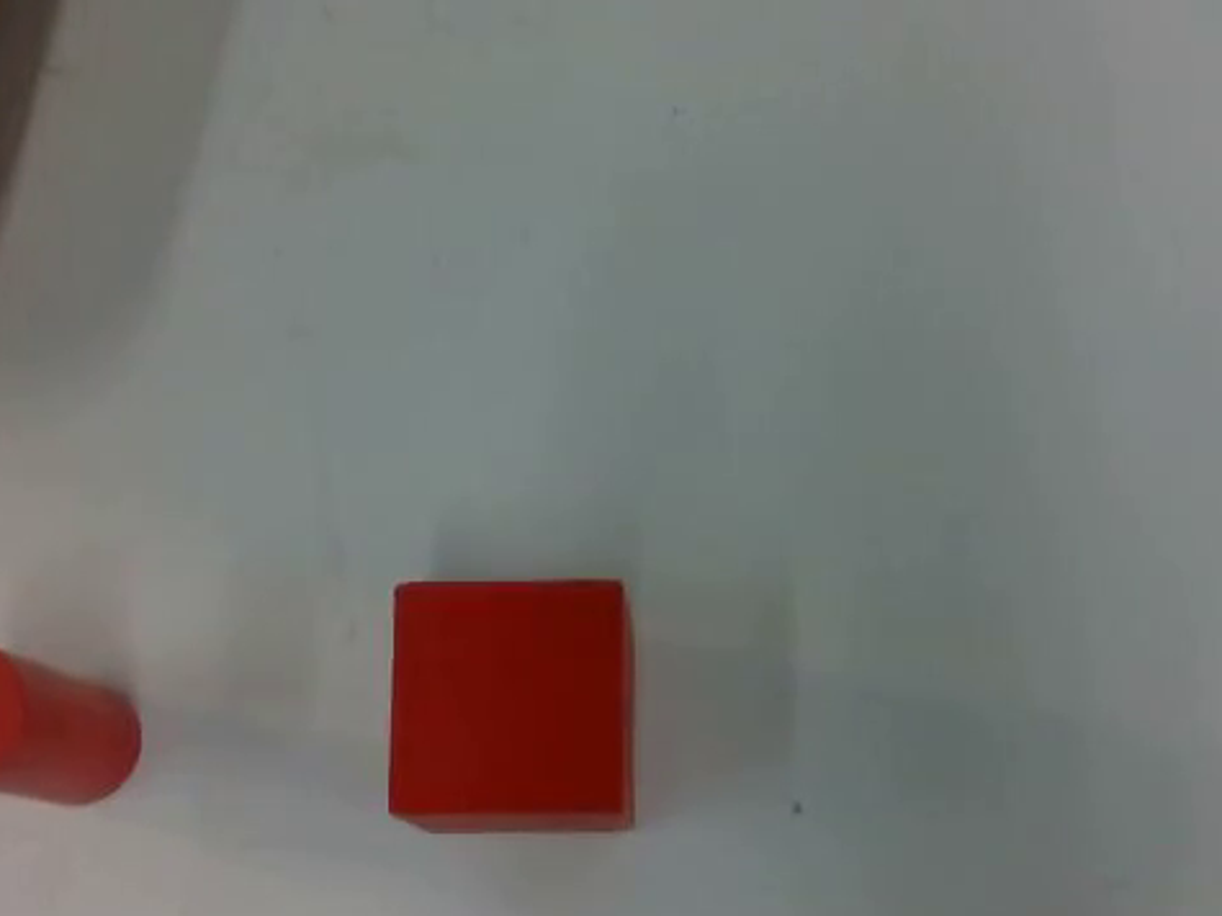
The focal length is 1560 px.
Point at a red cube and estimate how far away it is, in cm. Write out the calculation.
Location: (510, 670)
Edge pixels: (392, 706), (629, 706)
Apparent size = 629 − 392 = 237 px
True size ≈ 4.7 cm
Depth = focal length × true size / apparent size = 1560 × 4.7 / 237 = 30.9 cm
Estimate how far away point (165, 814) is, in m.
0.363
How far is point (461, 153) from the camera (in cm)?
39.3
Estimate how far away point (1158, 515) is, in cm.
36.5
